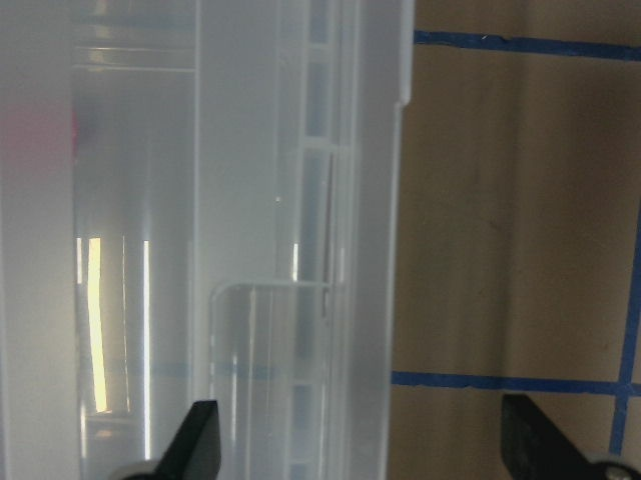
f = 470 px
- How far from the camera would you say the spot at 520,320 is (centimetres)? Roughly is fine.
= 33
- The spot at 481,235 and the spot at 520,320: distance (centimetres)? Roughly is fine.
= 7
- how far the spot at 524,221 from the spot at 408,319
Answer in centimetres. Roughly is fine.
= 11
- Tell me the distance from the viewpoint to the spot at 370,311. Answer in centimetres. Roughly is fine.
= 15
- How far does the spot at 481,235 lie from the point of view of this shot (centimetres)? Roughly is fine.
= 33
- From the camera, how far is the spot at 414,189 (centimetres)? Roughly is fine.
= 32
